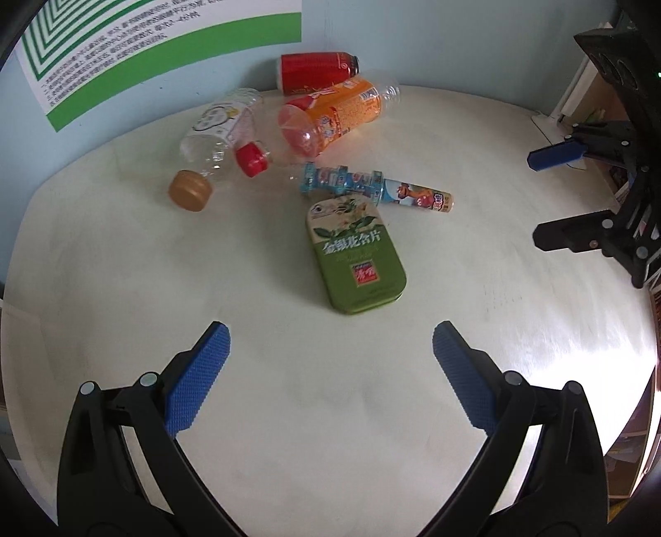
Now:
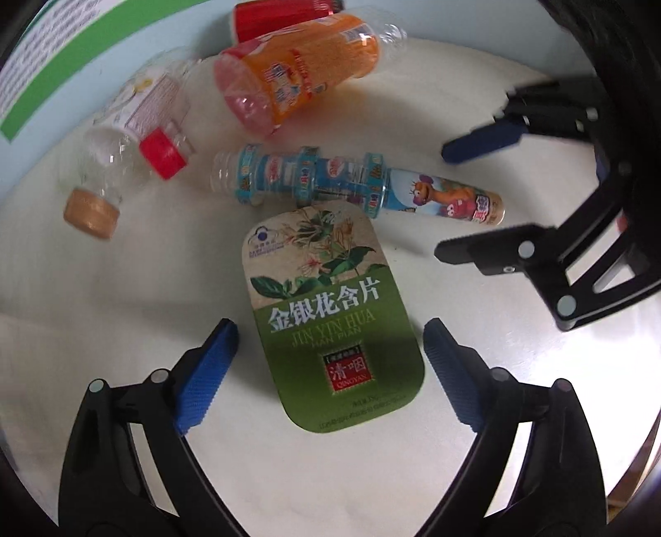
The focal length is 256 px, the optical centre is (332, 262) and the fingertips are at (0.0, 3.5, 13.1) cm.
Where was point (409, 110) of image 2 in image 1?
[399, 145]
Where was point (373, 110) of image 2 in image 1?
[375, 144]
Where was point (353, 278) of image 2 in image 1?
[366, 230]
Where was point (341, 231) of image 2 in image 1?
[360, 209]
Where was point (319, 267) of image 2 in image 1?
[349, 224]
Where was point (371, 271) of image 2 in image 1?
[375, 227]
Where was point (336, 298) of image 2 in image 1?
[358, 239]
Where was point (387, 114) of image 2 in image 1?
[384, 147]
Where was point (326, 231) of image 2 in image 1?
[352, 208]
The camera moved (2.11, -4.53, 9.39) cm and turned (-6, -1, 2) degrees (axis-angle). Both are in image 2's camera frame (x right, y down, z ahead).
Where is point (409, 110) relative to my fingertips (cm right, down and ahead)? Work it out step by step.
Same point in image 1: (399, 145)
Lens distortion: too large to triangulate
Depth by eye ≈ 18.9 cm
Right of the camera ≈ 6.8 cm
Down from the camera ≈ -13.3 cm
From the fingertips = (right, down, depth) − fingertips = (6.8, -13.3, 18.9) − (0.0, 3.5, 13.1) = (6.8, -16.8, 5.8) cm
Would closing now pinch that exact spot? no
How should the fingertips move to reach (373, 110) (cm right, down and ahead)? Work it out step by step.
Same point in image 1: (375, 144)
Lens distortion: too large to triangulate
Depth by eye ≈ 18.7 cm
Right of the camera ≈ 3.5 cm
Down from the camera ≈ -12.9 cm
From the fingertips = (right, down, depth) − fingertips = (3.5, -12.9, 18.7) − (0.0, 3.5, 13.1) = (3.5, -16.4, 5.6) cm
Would closing now pinch that exact spot? no
